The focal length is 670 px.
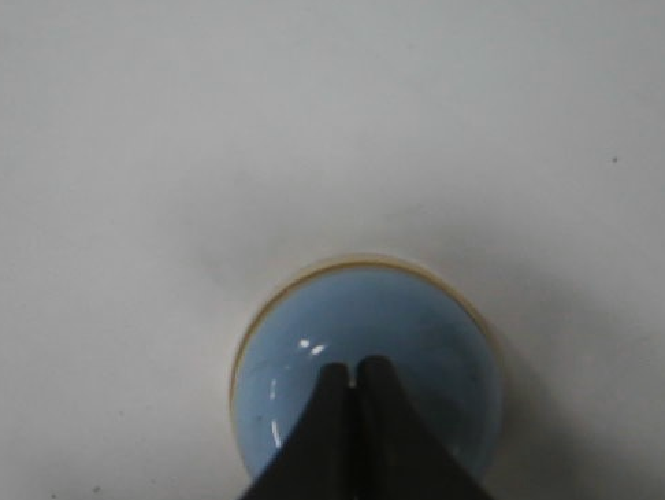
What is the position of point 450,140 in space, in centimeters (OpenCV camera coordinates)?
(3.0, -2.8, 17.0)

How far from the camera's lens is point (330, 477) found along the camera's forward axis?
80 mm

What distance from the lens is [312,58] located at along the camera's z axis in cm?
16.8

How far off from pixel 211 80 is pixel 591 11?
9.8 cm

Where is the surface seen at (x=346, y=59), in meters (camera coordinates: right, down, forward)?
(0.004, -0.048, 0.168)

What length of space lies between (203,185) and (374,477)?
0.10 meters

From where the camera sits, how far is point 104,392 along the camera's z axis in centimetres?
16.7

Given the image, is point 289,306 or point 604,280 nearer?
point 289,306

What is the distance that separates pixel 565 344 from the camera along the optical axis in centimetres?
17.1

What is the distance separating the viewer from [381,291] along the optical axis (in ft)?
0.47

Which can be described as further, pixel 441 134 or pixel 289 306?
pixel 441 134

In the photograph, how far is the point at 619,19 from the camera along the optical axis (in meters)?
0.17

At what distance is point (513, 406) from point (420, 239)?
0.05m

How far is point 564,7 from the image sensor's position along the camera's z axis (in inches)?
6.68

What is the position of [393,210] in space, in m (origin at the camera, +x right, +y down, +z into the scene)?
(0.015, -0.010, 0.169)

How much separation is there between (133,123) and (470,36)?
0.285 feet

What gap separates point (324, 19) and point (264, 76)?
0.068ft

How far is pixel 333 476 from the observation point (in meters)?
0.08

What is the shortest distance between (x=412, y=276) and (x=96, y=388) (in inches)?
3.22

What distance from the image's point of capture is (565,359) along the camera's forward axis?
0.17m

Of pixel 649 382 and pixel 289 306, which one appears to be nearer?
pixel 289 306
